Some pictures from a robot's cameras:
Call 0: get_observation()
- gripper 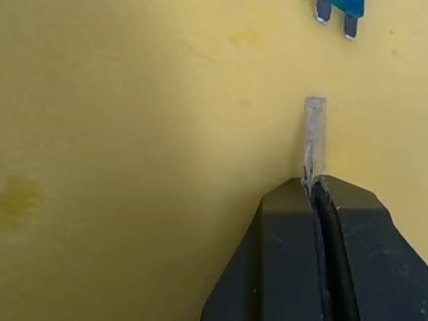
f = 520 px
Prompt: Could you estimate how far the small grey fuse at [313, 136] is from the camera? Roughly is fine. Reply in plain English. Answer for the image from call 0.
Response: The distance between the lens and the small grey fuse at [313, 136] is 0.10 metres.

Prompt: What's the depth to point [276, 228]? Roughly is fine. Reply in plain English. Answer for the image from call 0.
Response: The camera is separated from point [276, 228] by 0.08 metres.

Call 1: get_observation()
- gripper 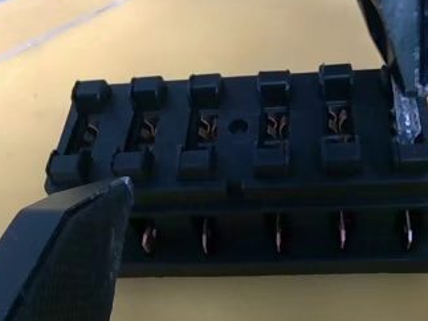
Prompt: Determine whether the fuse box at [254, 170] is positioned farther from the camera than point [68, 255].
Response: Yes

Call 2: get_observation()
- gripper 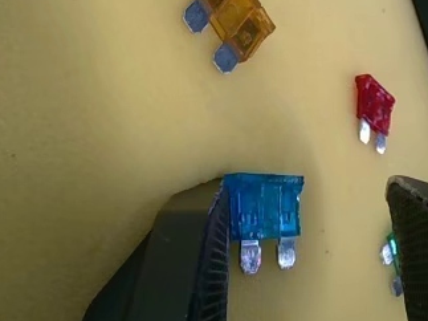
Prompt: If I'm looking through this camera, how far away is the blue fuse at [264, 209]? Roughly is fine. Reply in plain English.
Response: The blue fuse at [264, 209] sits 0.10 metres from the camera.

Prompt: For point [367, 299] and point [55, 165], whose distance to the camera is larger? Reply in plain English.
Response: Between point [367, 299] and point [55, 165], the object deeper in the scene is point [367, 299].

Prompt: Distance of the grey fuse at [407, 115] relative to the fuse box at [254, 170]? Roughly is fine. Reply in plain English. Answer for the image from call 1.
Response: A straight line from the fuse box at [254, 170] to the grey fuse at [407, 115] would be 0.03 metres long.

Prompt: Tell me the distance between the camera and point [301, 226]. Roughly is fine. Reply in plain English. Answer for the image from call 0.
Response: The picture puts point [301, 226] at a depth of 0.08 metres.

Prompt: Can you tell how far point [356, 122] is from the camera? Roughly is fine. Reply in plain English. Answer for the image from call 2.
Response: The distance from the camera to point [356, 122] comes out to 0.14 metres.

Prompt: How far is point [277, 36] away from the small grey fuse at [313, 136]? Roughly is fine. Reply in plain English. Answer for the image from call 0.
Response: Point [277, 36] and the small grey fuse at [313, 136] sit about 0.02 metres from each other.

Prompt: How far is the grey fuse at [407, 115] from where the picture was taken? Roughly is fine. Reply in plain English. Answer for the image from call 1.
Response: From the lens, the grey fuse at [407, 115] is about 0.11 metres away.

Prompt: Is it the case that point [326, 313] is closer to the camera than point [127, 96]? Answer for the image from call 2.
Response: No

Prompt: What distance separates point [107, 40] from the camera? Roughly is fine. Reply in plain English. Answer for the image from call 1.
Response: The camera depth at point [107, 40] is 0.20 metres.

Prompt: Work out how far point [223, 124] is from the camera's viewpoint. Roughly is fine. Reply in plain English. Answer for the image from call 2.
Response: The camera sees point [223, 124] at a depth of 0.10 metres.

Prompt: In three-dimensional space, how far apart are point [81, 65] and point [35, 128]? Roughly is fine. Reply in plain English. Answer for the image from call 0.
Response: The estimated distance from point [35, 128] to point [81, 65] is 0.01 metres.

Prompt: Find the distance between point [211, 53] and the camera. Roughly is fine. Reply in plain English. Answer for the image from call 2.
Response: Point [211, 53] is at a depth of 0.10 metres.

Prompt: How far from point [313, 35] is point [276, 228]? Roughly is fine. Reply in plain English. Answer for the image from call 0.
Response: Point [313, 35] lies at a distance from point [276, 228] of about 0.05 metres.

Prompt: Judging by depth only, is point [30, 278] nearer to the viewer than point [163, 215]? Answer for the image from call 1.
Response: Yes

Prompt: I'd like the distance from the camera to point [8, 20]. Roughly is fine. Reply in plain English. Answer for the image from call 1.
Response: The camera depth at point [8, 20] is 0.22 metres.

